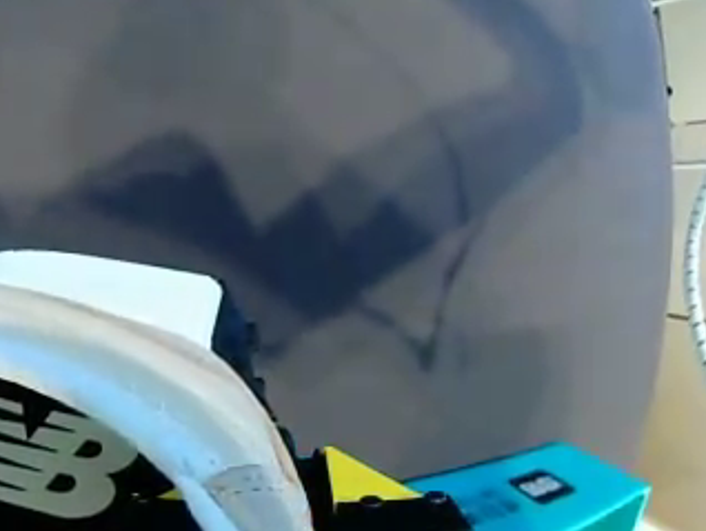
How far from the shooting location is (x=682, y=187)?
62.77 inches

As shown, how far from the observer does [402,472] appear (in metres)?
0.413

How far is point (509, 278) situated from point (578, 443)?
10.34 inches

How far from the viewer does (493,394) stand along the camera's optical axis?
1.472 feet

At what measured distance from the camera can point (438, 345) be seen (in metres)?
0.415

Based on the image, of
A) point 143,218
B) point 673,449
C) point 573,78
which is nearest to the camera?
point 143,218

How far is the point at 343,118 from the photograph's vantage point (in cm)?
36.3

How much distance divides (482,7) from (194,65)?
0.966ft

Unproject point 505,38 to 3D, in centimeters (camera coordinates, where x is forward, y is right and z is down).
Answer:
(42.7, 16.2, -23.1)

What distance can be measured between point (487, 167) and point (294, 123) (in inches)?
7.40

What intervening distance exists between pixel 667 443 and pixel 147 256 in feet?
5.495

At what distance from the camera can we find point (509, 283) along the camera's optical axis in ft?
1.458

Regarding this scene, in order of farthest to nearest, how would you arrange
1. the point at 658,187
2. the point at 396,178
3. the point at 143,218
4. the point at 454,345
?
1. the point at 658,187
2. the point at 454,345
3. the point at 396,178
4. the point at 143,218

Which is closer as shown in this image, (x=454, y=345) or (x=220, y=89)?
(x=220, y=89)

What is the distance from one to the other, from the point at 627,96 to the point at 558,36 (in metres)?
0.145

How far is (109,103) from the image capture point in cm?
29.1

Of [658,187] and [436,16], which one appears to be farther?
[658,187]

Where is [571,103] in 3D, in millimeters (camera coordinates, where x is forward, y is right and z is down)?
(470, 252, -181)

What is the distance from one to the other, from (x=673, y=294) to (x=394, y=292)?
66.50 inches

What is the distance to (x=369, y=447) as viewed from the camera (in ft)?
1.299

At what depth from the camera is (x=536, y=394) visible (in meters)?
0.476

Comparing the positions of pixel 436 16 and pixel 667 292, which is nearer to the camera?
pixel 436 16

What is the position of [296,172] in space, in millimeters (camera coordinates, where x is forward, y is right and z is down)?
(351, -42, -71)
